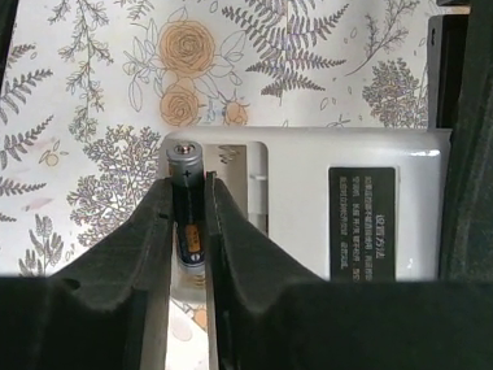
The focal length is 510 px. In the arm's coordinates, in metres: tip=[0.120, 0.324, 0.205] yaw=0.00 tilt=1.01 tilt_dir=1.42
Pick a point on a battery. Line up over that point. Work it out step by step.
Battery: pixel (186, 162)
Going straight down, the gripper lands at: (189, 189)
Gap right in the image ≈ -0.004 m
Gap up in the image ≈ 0.007 m
Image right, in the arm's axes = (cos(yaw), sin(yaw)) = (cos(0.00), sin(0.00)) = (1.000, 0.000)
Image up, in the arm's axes = (-sin(yaw), cos(yaw)) = (0.000, 1.000)
Move = gap right × image right + gap up × image up = -0.004 × (1.000, 0.000) + 0.007 × (0.000, 1.000) = (-0.004, 0.007) m
Target = tip + move = (0.120, 0.324) + (-0.004, 0.007) = (0.116, 0.331) m
Length of the move = √((-0.004)² + 0.007²) = 0.008 m
Lined up to begin with (within 0.02 m)? 0.008 < 0.02, so yes
